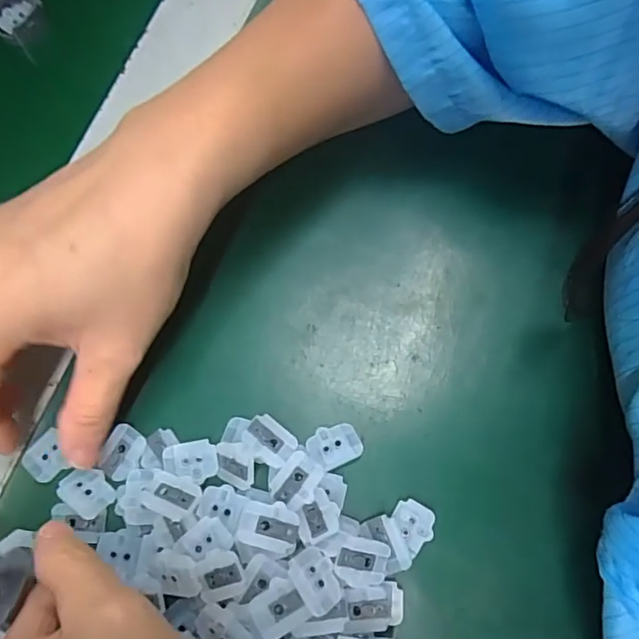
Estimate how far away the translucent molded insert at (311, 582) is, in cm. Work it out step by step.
Opposite edges: (299, 551), (332, 609)
Actual size ≈ 2.4 cm
Size in the image = √((332 - 299)² + (609 - 551)²) = 67 px
Focal length ≈ 540 px
Depth = focal length · actual size / size in the image = 540 · 2.4 / 67 = 19.3 cm
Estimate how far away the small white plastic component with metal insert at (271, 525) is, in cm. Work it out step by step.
Opposite edges: (236, 530), (298, 530)
Actual size ≈ 2.3 cm
Size in the image = 298 - 236 = 62 px
Depth = focal length · actual size / size in the image = 540 · 2.3 / 62 = 20.0 cm
